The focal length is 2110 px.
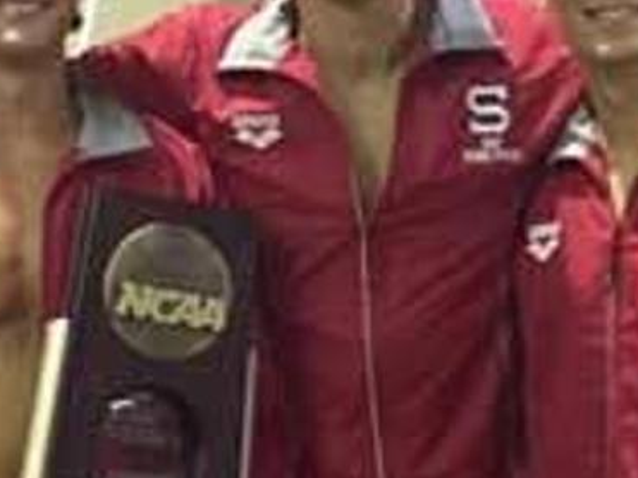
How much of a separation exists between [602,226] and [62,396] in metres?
0.53

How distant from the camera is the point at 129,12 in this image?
4.44 metres

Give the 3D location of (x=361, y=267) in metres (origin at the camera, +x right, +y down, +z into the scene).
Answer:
(0.04, 0.03, 2.14)

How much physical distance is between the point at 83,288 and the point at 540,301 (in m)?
0.44

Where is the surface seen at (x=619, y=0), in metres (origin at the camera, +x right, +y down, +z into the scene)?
(0.28, -0.22, 1.99)

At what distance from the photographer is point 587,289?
1.99 metres

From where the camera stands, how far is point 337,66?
7.28 feet

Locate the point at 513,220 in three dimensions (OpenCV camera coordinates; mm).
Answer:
(195, -19, 2157)

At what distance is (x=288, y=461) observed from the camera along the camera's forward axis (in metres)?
2.16

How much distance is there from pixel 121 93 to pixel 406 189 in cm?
31

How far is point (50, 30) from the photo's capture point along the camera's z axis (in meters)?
2.06

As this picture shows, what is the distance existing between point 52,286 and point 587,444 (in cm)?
53

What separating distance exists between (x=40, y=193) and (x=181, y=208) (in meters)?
0.15

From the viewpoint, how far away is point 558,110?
2.18 m

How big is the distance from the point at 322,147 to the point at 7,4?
36 centimetres

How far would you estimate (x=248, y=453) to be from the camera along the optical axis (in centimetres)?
205

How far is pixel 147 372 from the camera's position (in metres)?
1.99

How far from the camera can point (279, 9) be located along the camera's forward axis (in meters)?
2.28
